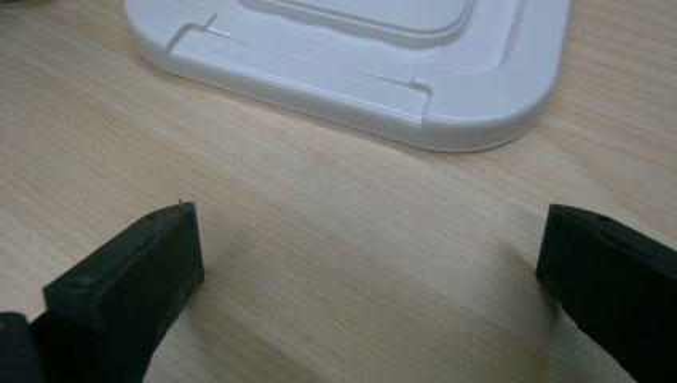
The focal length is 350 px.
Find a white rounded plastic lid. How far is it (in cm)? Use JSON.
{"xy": [360, 55], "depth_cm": 12.6}
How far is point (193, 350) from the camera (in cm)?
8.8
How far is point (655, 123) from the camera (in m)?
0.120
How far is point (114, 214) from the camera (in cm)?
10.5
